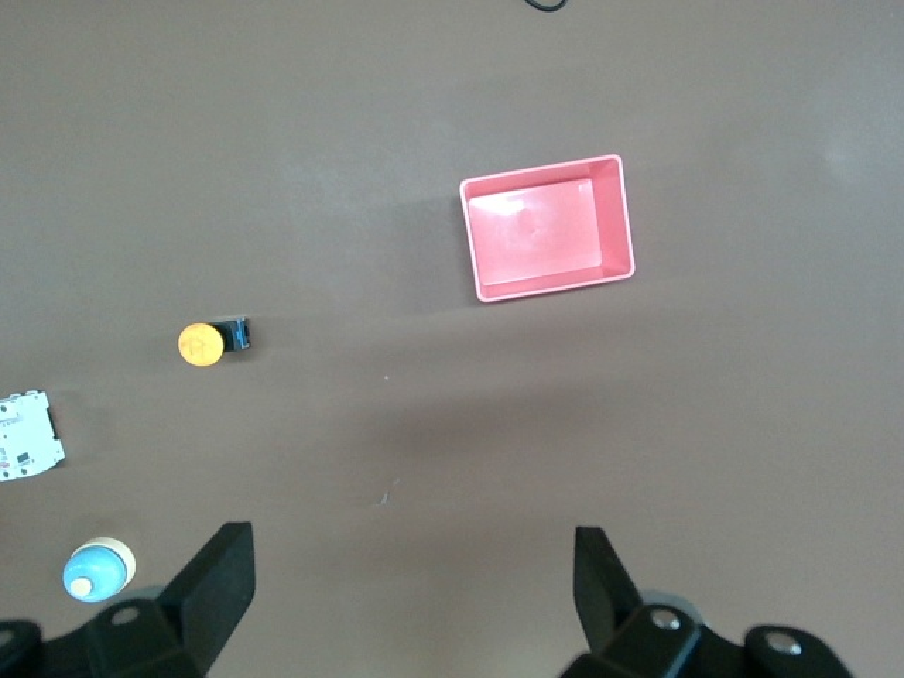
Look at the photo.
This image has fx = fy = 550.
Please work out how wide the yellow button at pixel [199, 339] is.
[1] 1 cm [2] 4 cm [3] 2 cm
[2]
